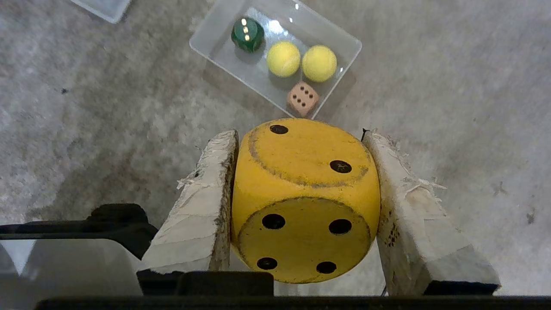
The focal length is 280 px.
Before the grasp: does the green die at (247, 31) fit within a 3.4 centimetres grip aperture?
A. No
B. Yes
A.
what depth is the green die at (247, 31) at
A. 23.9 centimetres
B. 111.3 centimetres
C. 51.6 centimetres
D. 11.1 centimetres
C.
